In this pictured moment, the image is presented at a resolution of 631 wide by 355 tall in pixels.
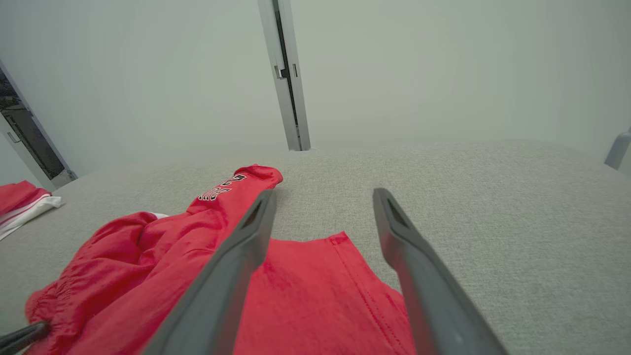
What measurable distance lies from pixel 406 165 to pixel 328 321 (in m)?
0.270

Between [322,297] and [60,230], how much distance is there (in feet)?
1.351

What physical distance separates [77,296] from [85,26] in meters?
0.892

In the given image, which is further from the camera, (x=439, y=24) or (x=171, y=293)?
(x=439, y=24)

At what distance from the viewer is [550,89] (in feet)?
2.045

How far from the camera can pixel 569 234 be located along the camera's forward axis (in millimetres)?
229

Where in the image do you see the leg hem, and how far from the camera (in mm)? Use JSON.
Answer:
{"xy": [360, 284], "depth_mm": 182}

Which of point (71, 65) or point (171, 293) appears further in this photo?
point (71, 65)

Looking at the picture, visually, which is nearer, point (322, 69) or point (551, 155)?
point (551, 155)

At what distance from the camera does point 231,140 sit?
32.49 inches

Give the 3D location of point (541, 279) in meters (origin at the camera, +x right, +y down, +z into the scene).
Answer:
(0.187, 0.085, 0.194)

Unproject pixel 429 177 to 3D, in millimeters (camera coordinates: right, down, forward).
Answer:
(159, 1, 338)

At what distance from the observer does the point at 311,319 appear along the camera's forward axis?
177 millimetres

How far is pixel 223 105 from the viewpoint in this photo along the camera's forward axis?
0.766 metres

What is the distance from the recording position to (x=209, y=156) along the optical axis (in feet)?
2.848

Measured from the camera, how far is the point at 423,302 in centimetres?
6.2

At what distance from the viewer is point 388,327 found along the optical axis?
0.154m

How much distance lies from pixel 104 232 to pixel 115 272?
54mm
